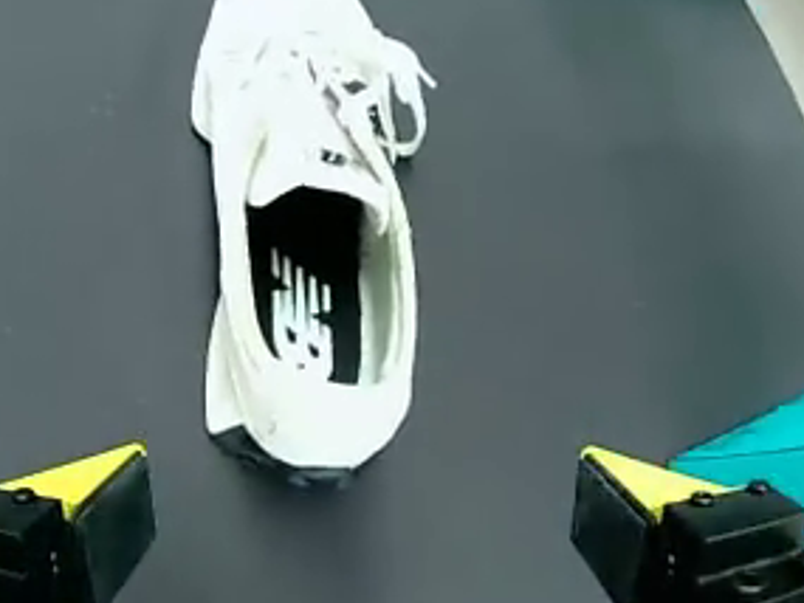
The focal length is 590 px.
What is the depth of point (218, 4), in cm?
30.2
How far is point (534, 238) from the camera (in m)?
0.35
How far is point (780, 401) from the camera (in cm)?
35.9
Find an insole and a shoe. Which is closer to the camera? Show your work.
Insole: pixel (306, 238), depth ≈ 27.4 cm
Shoe: pixel (300, 97), depth ≈ 24.3 cm
Depths: 24.3 < 27.4
Closer: shoe
